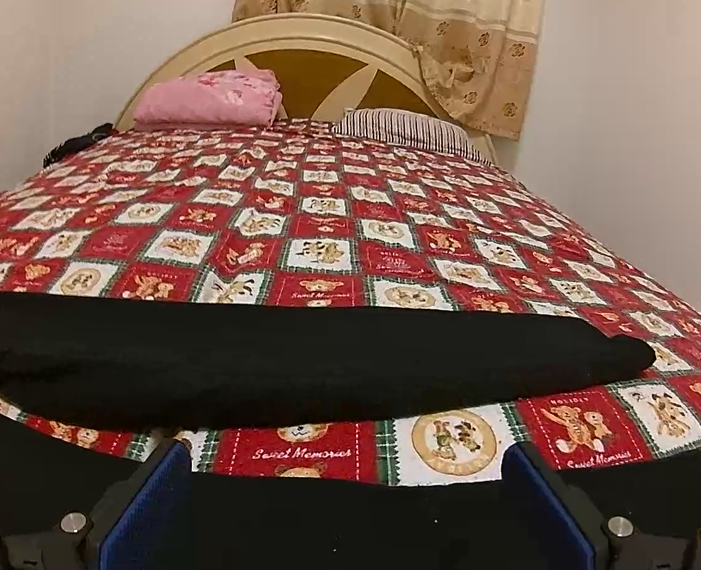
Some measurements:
Note to self: check how much farther the bedspread located at (403, 253) is from the camera than the spot at pixel (141, 333). Answer: about 8.9 inches
Give me the depth of the spot at pixel (137, 76). Answer: about 58.4 inches
How far is the spot at pixel (137, 76) from the bedspread located at (403, 253)? Answer: about 71.9 inches
Which is at a greater distance from the camera, the spot at pixel (424, 110) or the spot at pixel (636, 486)? Answer: the spot at pixel (424, 110)
